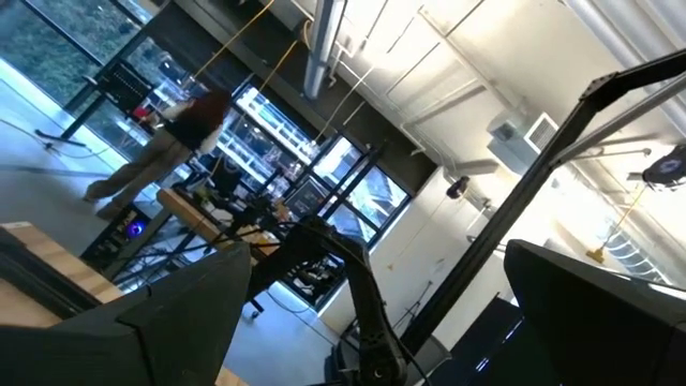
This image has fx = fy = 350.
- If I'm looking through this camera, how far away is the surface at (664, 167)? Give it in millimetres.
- 2420 millimetres
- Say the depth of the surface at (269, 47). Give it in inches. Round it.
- 185 inches
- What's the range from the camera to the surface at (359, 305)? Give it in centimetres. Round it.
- 54 centimetres
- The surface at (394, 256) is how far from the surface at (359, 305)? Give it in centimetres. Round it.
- 450 centimetres
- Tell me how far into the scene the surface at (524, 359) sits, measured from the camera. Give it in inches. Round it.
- 98 inches
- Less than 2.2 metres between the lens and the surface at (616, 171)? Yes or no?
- no
